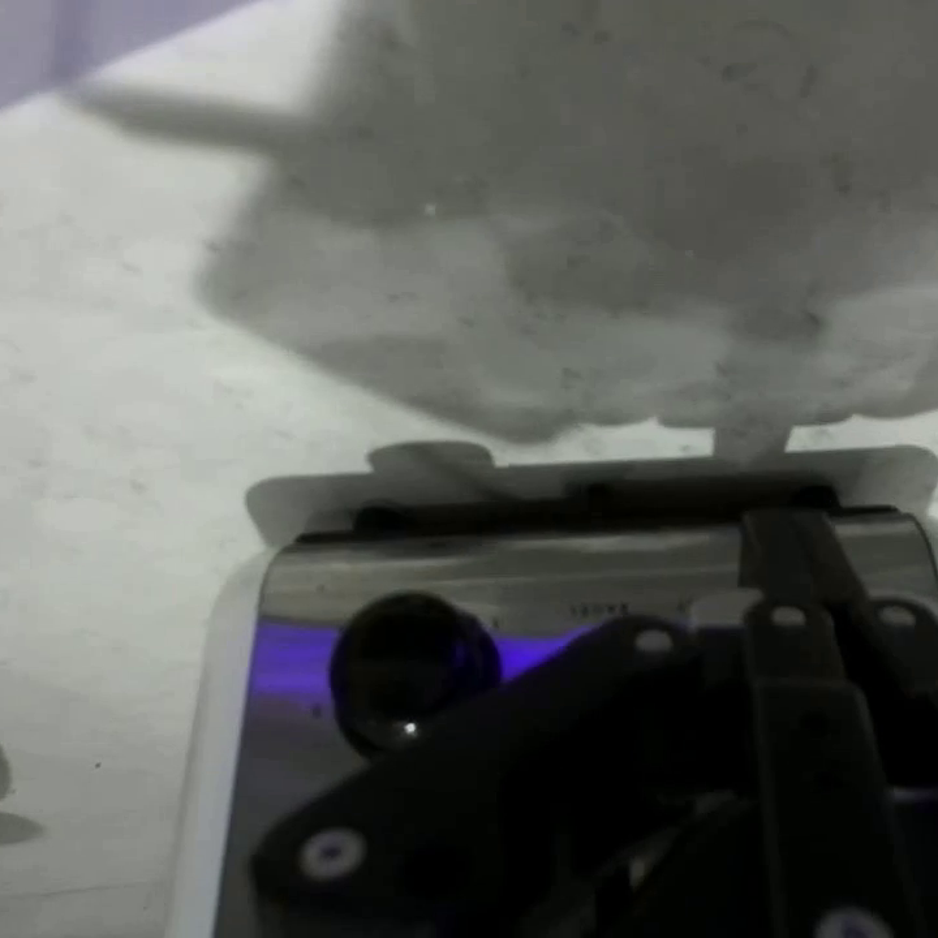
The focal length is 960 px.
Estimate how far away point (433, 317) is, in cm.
16.1
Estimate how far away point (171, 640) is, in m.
0.284
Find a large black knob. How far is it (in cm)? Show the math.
Position in the image: (413, 662)
Edge pixels: (335, 708), (473, 618)
Apparent size = √((473 - 335)² + (708 - 618)²) = 165 px
True size ≈ 2.7 cm
Distance = focal length × true size / apparent size = 960 × 2.7 / 165 = 15.7 cm
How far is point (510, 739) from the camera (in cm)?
10.1
